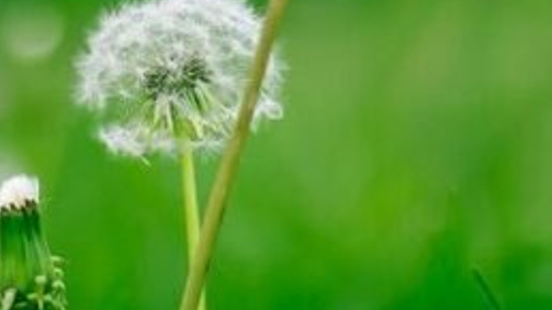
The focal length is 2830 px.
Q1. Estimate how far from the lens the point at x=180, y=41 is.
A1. The camera sees the point at x=180, y=41 at a depth of 62.1 centimetres.

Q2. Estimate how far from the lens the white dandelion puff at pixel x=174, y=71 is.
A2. The camera sees the white dandelion puff at pixel x=174, y=71 at a depth of 61.5 centimetres.

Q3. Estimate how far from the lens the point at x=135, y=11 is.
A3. The camera sees the point at x=135, y=11 at a depth of 62.7 centimetres.

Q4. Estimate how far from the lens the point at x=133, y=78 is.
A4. The camera sees the point at x=133, y=78 at a depth of 61.7 centimetres.

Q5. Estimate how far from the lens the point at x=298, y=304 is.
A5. The camera sees the point at x=298, y=304 at a depth of 90.7 centimetres.

